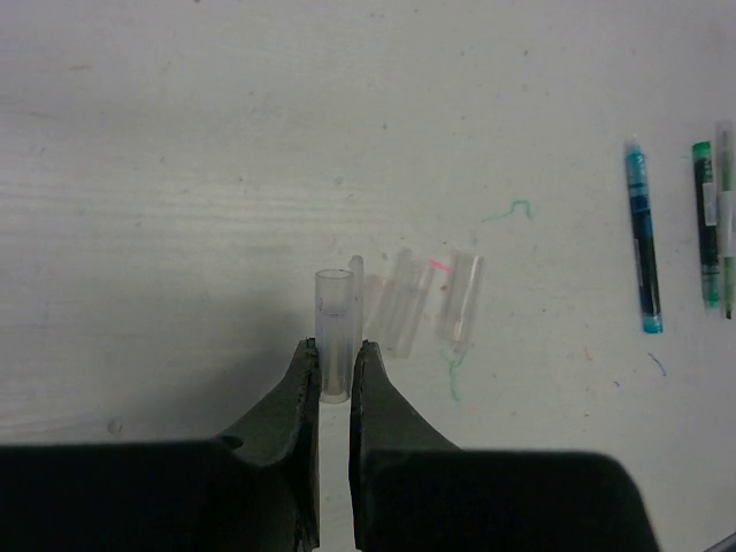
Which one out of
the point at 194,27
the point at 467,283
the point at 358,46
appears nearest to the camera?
the point at 194,27

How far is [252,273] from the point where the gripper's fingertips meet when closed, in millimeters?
46

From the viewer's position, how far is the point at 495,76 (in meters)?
0.220

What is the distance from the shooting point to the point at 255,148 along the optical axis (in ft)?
0.528

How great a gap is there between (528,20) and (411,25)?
0.079m

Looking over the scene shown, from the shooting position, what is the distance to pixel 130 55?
0.142m

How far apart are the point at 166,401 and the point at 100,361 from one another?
0.023m

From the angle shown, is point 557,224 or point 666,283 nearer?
point 557,224

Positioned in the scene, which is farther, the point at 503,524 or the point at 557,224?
the point at 557,224

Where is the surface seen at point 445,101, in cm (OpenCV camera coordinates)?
(3.2, -8.1, 20.4)

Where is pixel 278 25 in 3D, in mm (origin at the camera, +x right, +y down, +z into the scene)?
(-36, -95, 166)

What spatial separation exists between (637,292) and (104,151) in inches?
11.26

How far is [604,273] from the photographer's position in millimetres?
259

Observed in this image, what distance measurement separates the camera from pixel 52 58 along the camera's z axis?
0.432ft

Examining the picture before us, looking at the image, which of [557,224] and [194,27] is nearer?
[194,27]

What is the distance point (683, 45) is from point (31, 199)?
0.390 m

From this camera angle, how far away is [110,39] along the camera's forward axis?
0.139 m

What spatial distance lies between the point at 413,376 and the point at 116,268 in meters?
0.119

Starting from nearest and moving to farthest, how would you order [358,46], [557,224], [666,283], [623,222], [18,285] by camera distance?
[18,285] → [358,46] → [557,224] → [623,222] → [666,283]

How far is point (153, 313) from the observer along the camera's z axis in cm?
14.3

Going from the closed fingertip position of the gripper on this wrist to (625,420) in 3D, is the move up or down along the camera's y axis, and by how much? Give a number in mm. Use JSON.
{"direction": "down", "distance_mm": 60}

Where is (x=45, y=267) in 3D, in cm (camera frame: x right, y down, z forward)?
(-9.6, -0.4, 13.0)

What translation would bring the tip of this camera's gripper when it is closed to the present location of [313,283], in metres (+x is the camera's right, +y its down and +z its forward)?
(-0.015, -0.023, 0.022)

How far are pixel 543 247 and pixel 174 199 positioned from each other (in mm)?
177

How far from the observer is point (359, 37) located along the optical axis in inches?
7.20

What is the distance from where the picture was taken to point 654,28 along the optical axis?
11.50 inches

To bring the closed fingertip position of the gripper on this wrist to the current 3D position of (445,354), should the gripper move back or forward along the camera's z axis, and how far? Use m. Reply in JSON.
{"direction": "forward", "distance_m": 0.052}
